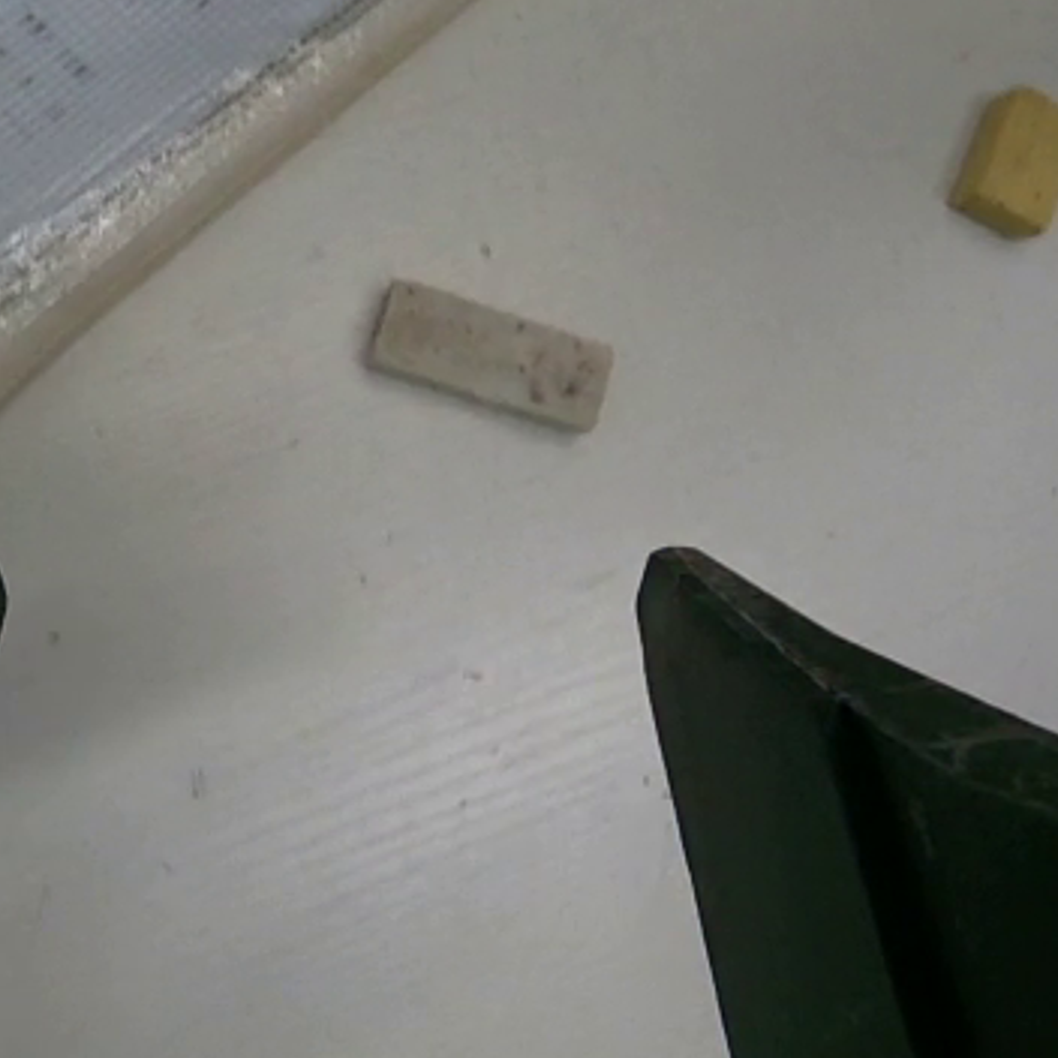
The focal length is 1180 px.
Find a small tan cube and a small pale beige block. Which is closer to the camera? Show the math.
Small tan cube: at (1017, 172), depth ≈ 29.4 cm
Small pale beige block: at (434, 338), depth ≈ 26.6 cm
Compare the depths: 26.6 < 29.4
Answer: small pale beige block
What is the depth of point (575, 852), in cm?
27.3
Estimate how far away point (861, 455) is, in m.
0.293
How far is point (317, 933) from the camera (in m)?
0.261
